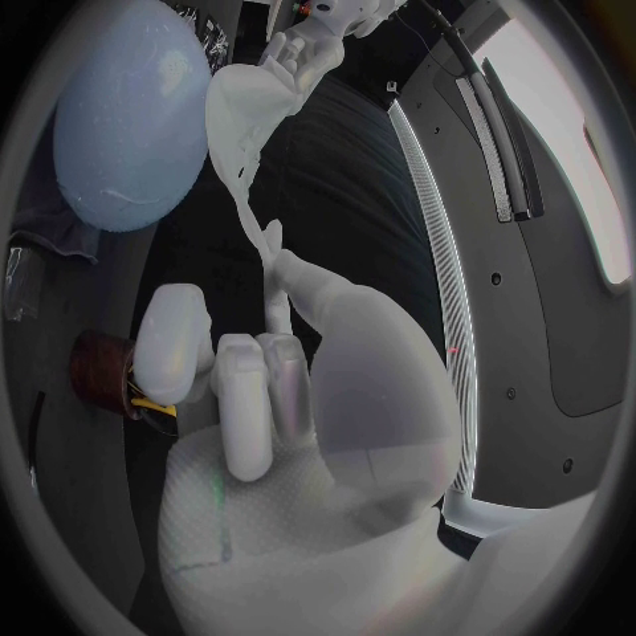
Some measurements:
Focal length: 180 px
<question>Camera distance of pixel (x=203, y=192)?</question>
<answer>approximately 24.3 in</answer>
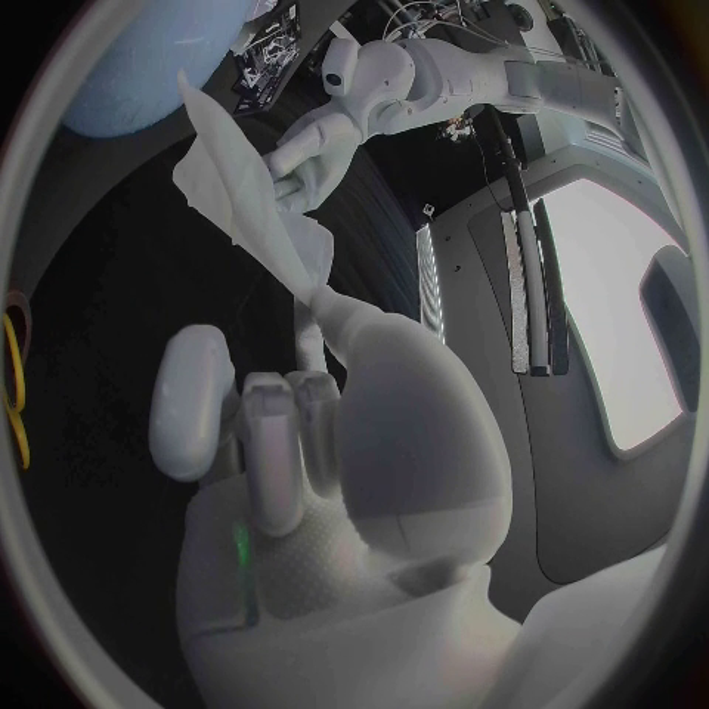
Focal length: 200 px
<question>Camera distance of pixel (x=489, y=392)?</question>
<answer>approximately 51.9 in</answer>
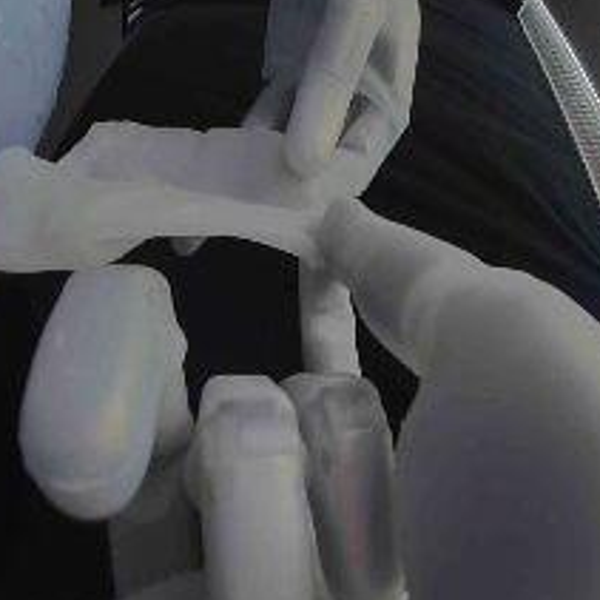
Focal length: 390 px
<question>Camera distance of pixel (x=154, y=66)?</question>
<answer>approximately 36.4 in</answer>
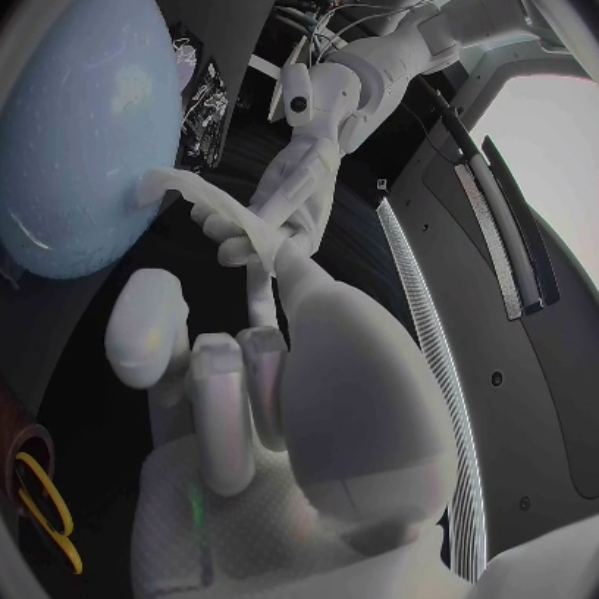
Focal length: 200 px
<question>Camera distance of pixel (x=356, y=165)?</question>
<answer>approximately 104.1 in</answer>
